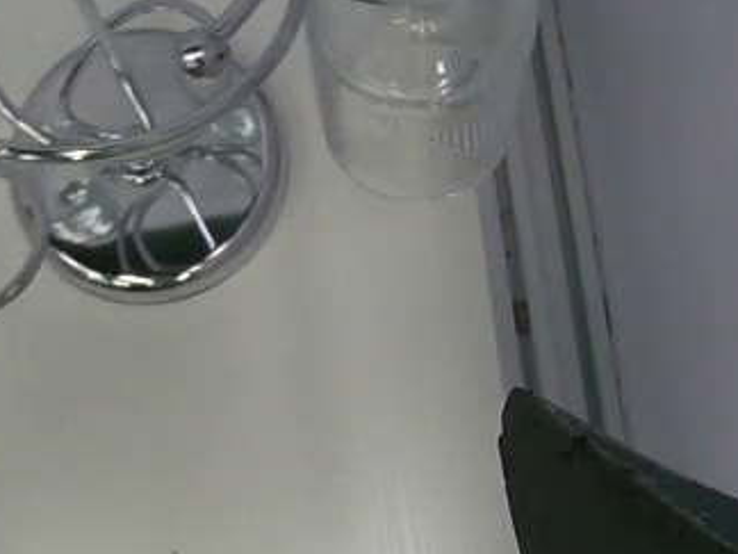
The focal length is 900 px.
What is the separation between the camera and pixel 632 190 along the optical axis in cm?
46.5

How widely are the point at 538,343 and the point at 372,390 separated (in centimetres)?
8.9

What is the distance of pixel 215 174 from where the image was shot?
455 millimetres

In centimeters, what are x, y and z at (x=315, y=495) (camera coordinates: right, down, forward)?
(-2.7, 10.9, 44.2)

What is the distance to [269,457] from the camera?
444mm

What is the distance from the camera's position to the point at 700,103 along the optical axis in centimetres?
39.3

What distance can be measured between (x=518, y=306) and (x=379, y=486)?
0.382 feet

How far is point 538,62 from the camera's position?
52.3 cm

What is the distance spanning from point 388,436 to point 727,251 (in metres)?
0.177

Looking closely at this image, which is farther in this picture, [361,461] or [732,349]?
[361,461]

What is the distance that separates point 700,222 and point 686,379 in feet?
0.241

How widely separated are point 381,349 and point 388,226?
0.065 meters

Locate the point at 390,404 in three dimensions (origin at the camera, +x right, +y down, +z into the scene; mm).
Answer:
(10, 64, 454)

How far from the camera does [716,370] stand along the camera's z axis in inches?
15.65

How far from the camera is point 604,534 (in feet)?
0.363

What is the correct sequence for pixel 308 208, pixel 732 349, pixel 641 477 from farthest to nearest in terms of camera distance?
pixel 308 208 → pixel 732 349 → pixel 641 477

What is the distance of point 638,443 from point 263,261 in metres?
0.216

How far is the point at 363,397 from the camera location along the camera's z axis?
453 millimetres

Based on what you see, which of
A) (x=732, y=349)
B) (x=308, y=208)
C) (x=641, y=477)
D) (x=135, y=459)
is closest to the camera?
(x=641, y=477)

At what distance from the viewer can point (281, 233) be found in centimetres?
46.8

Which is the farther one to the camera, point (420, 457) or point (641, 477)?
point (420, 457)

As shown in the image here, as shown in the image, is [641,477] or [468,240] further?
[468,240]

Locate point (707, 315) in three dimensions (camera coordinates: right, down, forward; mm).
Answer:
(143, 17, 400)
